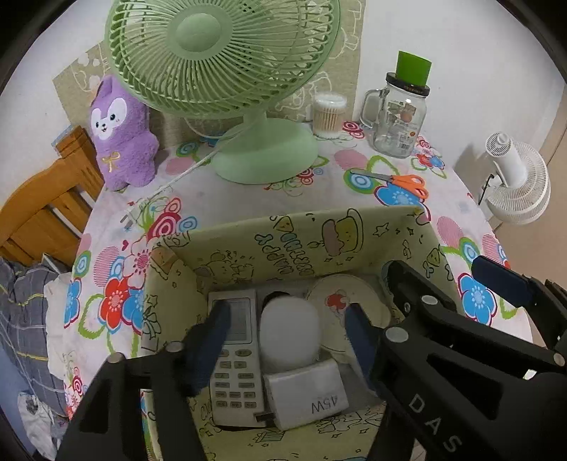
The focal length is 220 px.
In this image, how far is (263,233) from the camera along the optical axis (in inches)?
5.37

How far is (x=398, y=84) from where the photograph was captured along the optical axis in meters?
0.215

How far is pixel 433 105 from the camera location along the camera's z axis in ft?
1.168

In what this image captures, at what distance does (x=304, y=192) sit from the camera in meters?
0.277

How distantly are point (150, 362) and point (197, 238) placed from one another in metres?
0.084

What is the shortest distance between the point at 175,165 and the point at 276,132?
7.26 inches

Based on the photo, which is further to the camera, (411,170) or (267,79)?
(411,170)

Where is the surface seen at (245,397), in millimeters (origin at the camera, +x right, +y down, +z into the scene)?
(-32, 116, 138)

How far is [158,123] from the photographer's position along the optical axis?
317 millimetres

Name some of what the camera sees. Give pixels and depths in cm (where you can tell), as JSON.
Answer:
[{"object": "yellow printed box", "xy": [301, 245], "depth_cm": 15.3}, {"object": "round cream case", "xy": [349, 301]}, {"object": "white adapter block", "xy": [307, 397], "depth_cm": 12.9}, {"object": "remote control", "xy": [236, 355], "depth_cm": 15.6}]

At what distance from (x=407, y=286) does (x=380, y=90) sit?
0.328m

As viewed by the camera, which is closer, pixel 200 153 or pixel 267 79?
pixel 267 79

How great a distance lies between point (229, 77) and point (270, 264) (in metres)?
0.159

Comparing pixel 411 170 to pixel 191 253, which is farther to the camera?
pixel 411 170

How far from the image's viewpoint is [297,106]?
14.06 inches

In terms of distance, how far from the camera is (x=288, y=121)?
0.340 meters

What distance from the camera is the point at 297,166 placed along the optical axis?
0.295 metres

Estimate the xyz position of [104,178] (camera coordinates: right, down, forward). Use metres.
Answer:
(-0.327, -0.124, 0.275)
